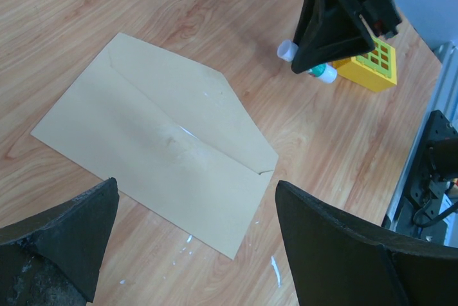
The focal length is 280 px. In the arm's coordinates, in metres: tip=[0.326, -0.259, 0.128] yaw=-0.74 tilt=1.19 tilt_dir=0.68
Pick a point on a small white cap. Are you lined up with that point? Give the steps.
Small white cap: pixel (287, 48)
Going straight down, the gripper lands at: (150, 204)
Gap right in the image ≈ 0.131 m
Gap up in the image ≈ 0.170 m
Image right, in the arm's axes = (cos(yaw), sin(yaw)) = (cos(-0.74), sin(-0.74)) = (0.738, -0.674)
Image up, in the arm's axes = (-sin(yaw), cos(yaw)) = (0.674, 0.738)
Move = gap right × image right + gap up × image up = 0.131 × (0.738, -0.674) + 0.170 × (0.674, 0.738) = (0.211, 0.037) m
Goal = tip + move = (0.326, -0.259) + (0.211, 0.037) = (0.537, -0.222) m
Length of the move = √(0.211² + 0.037²) = 0.214 m
Lined up (within 0.02 m)? 0.214 ≥ 0.02, so no
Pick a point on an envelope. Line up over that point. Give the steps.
Envelope: pixel (149, 122)
Going straight down, the gripper lands at: (150, 204)
Gap right in the image ≈ -0.006 m
Gap up in the image ≈ 0.078 m
Image right, in the arm's axes = (cos(yaw), sin(yaw)) = (cos(-0.74), sin(-0.74)) = (0.738, -0.674)
Image up, in the arm's axes = (-sin(yaw), cos(yaw)) = (0.674, 0.738)
Move = gap right × image right + gap up × image up = -0.006 × (0.738, -0.674) + 0.078 × (0.674, 0.738) = (0.048, 0.062) m
Goal = tip + move = (0.326, -0.259) + (0.048, 0.062) = (0.374, -0.197) m
Length of the move = √(0.048² + 0.062²) = 0.078 m
Already lined up (within 0.02 m)? 0.078 ≥ 0.02, so no
